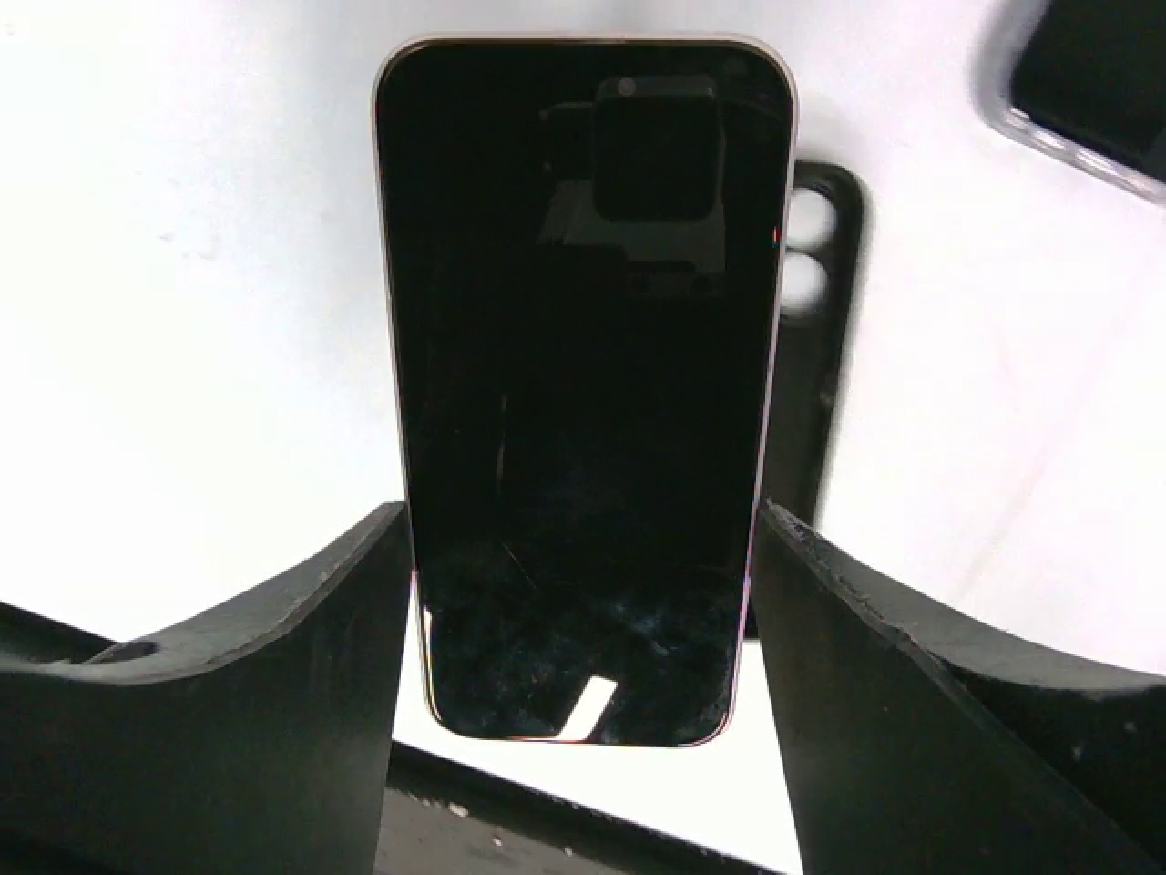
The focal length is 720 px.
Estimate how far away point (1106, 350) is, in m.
0.212
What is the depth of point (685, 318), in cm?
13.0
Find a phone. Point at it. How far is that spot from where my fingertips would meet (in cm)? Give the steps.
Where the fingertips would meet: pixel (585, 523), depth ≈ 14.9 cm
Phone: pixel (585, 192), depth ≈ 12.3 cm
Ahead = object depth - fingertip depth = 12.3 - 14.9 = -2.6 cm
Right of the fingertips ≈ 0.0 cm
Down from the fingertips ≈ -6.0 cm
Total distance = sqrt(ahead^2 + right^2 + down^2) = sqrt((-2.6)^2 + 0.0^2 + (-6.0)^2) = 6.5 cm
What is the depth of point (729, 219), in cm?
12.3
